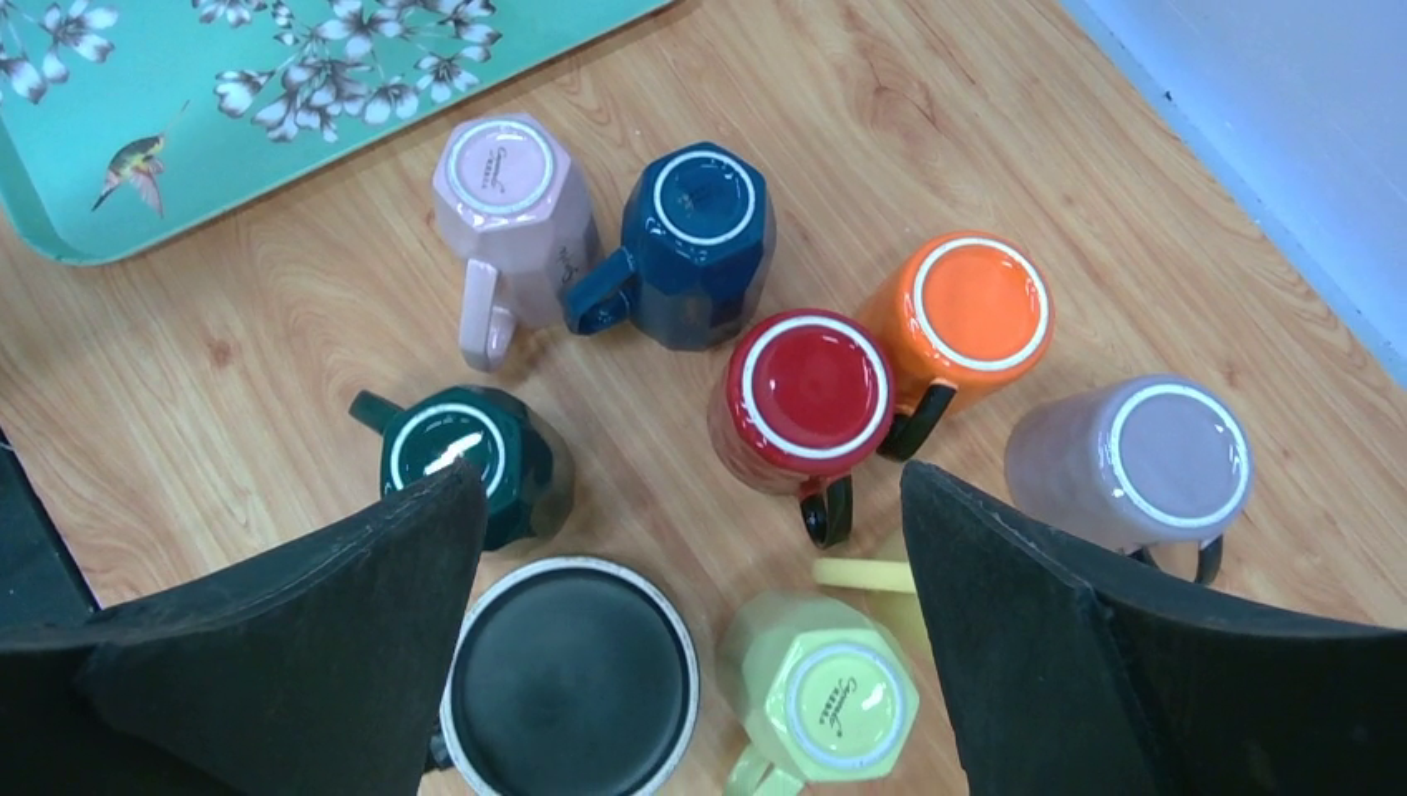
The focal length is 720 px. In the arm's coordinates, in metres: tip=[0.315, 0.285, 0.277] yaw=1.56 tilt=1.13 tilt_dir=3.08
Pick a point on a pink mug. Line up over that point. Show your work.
Pink mug: pixel (515, 219)
Where the gripper would land: (644, 543)
Offset right in the image ≈ -0.061 m
Offset up in the image ≈ 0.137 m
Image right, in the arm's axes = (cos(yaw), sin(yaw)) = (cos(1.56), sin(1.56)) = (0.011, 1.000)
Image up, in the arm's axes = (-sin(yaw), cos(yaw)) = (-1.000, 0.011)
Move = offset right × image right + offset up × image up = -0.061 × (0.011, 1.000) + 0.137 × (-1.000, 0.011) = (-0.138, -0.059) m
New position = tip + move = (0.315, 0.285) + (-0.138, -0.059) = (0.177, 0.226) m
Length of the move = √((-0.138)² + (-0.059)²) = 0.150 m
Lined up before moving (within 0.02 m)? 0.150 ≥ 0.02, so no
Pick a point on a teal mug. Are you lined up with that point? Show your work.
Teal mug: pixel (472, 423)
Where the gripper would land: (644, 543)
Offset right in the image ≈ -0.073 m
Offset up in the image ≈ 0.043 m
Image right, in the arm's axes = (cos(yaw), sin(yaw)) = (cos(1.56), sin(1.56)) = (0.011, 1.000)
Image up, in the arm's axes = (-sin(yaw), cos(yaw)) = (-1.000, 0.011)
Move = offset right × image right + offset up × image up = -0.073 × (0.011, 1.000) + 0.043 × (-1.000, 0.011) = (-0.044, -0.073) m
New position = tip + move = (0.315, 0.285) + (-0.044, -0.073) = (0.271, 0.212) m
Length of the move = √((-0.044)² + (-0.073)²) = 0.085 m
Lined up (within 0.02 m)? 0.085 ≥ 0.02, so no
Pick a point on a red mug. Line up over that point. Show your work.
Red mug: pixel (803, 397)
Where the gripper would land: (644, 543)
Offset right in the image ≈ 0.072 m
Offset up in the image ≈ 0.063 m
Image right, in the arm's axes = (cos(yaw), sin(yaw)) = (cos(1.56), sin(1.56)) = (0.011, 1.000)
Image up, in the arm's axes = (-sin(yaw), cos(yaw)) = (-1.000, 0.011)
Move = offset right × image right + offset up × image up = 0.072 × (0.011, 1.000) + 0.063 × (-1.000, 0.011) = (-0.062, 0.073) m
New position = tip + move = (0.315, 0.285) + (-0.062, 0.073) = (0.253, 0.358) m
Length of the move = √((-0.062)² + 0.073²) = 0.096 m
Lined up before moving (within 0.02 m)? 0.096 ≥ 0.02, so no
